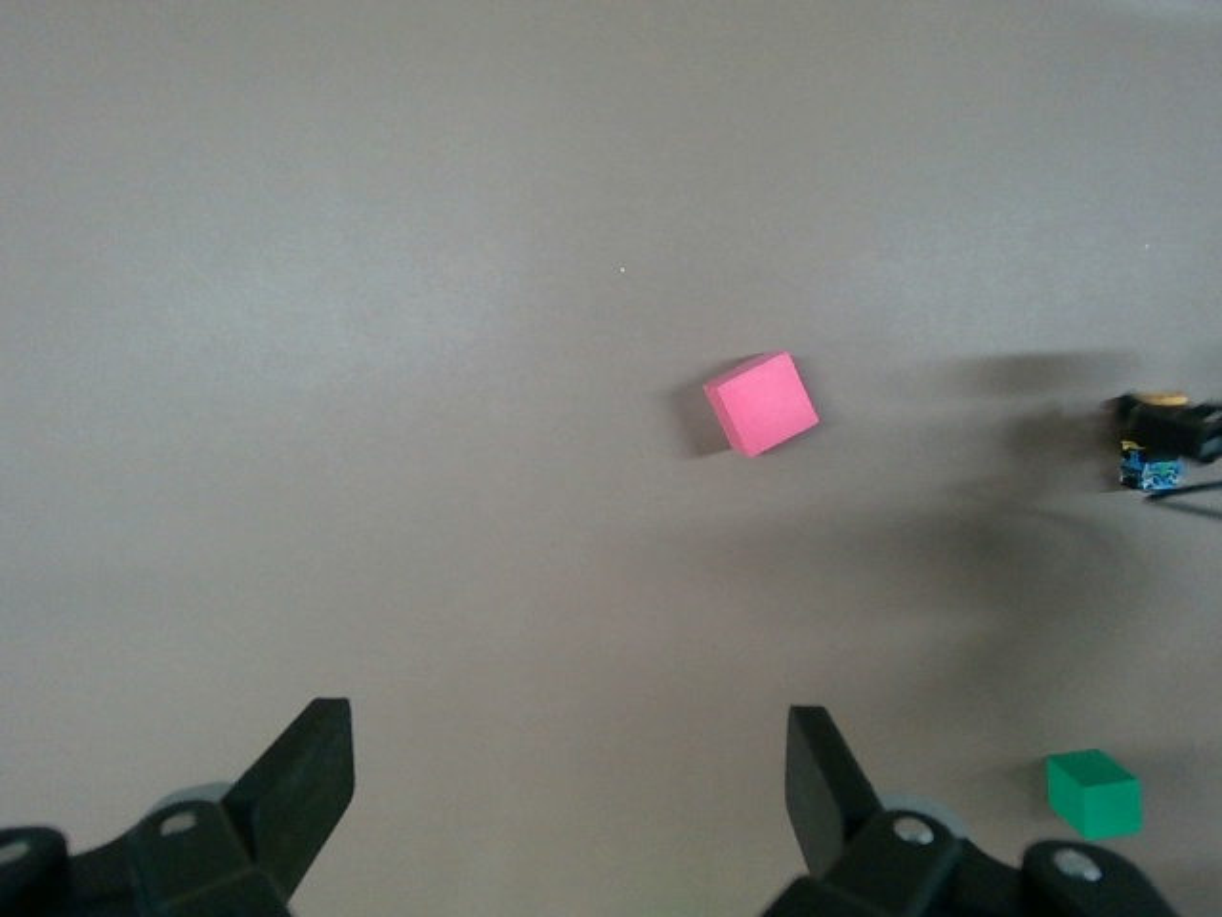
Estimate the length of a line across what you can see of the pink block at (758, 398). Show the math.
Physical span ≈ 6.4 cm
Edges: (743, 366), (781, 443)
Apparent span = √((781 - 743)² + (443 - 366)²) = 86 px
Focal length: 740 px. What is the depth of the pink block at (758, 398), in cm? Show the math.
Depth = focal length × physical span / apparent span = 740 × 6.4 / 86 = 55.1 cm
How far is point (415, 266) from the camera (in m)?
0.579
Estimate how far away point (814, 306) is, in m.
0.599
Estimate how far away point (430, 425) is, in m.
0.598
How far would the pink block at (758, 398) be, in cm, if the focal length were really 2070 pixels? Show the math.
Depth = focal length × physical span / apparent span = 2070 × 6.4 / 86 = 154.0 cm
